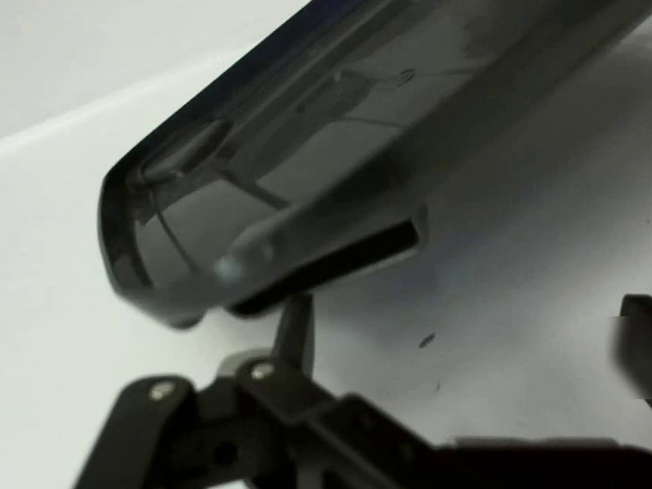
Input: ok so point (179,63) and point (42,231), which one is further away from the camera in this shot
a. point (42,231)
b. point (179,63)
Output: b
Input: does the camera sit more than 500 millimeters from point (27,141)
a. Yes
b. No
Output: a
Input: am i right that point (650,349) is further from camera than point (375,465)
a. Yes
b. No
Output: a
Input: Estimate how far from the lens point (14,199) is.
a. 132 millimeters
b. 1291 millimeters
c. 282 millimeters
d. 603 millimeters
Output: d
